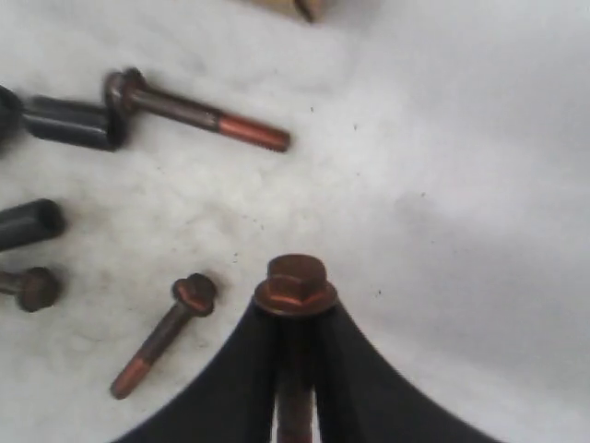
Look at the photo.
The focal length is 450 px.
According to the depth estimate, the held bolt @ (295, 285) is 10.0 cm from the camera.
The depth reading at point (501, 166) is 17.4 cm.
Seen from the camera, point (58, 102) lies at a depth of 18.2 cm.
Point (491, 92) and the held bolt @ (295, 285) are 11.5 cm apart.
